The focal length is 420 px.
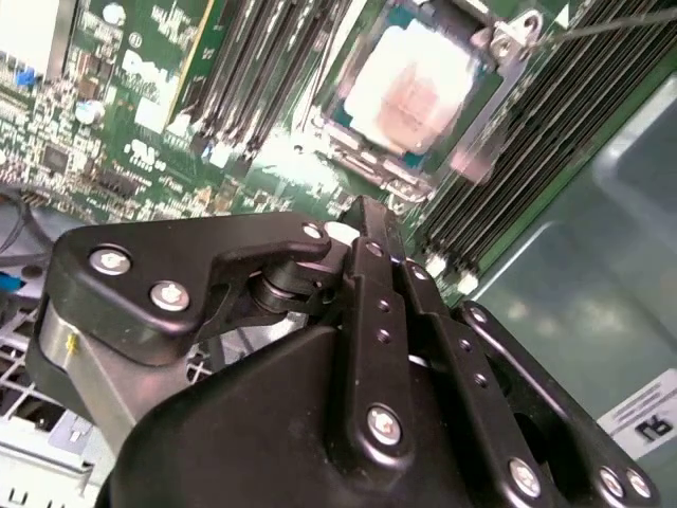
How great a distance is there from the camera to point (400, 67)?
0.17m

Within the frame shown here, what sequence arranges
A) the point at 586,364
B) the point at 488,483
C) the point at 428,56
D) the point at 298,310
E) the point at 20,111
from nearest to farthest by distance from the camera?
1. the point at 488,483
2. the point at 298,310
3. the point at 586,364
4. the point at 428,56
5. the point at 20,111

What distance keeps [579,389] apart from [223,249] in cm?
13.2

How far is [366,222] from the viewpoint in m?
0.15

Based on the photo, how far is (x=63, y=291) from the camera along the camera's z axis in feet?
0.22

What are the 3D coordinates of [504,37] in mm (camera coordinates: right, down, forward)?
(67, -85, 166)

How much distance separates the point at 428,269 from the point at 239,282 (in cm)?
12.6

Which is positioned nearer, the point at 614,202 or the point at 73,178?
the point at 614,202

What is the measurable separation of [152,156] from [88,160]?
0.03 metres

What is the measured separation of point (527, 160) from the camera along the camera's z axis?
0.19m

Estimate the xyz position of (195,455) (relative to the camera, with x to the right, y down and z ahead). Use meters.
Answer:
(-0.018, 0.027, 0.054)

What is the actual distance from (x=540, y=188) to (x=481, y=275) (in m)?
0.06

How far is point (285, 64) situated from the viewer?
17.7cm

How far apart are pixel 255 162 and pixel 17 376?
163 millimetres

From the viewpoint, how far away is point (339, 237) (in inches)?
5.36

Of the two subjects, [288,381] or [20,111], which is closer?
[288,381]

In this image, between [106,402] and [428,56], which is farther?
[428,56]

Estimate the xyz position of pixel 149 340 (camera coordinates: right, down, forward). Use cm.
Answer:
(-3.1, 1.5, 6.8)

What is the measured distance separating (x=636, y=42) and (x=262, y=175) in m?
0.17

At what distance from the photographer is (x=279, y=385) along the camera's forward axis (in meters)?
0.07

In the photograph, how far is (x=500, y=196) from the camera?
203 millimetres

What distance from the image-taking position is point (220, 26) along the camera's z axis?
0.523 ft

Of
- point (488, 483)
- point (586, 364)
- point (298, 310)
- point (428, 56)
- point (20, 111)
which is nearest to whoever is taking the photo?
point (488, 483)
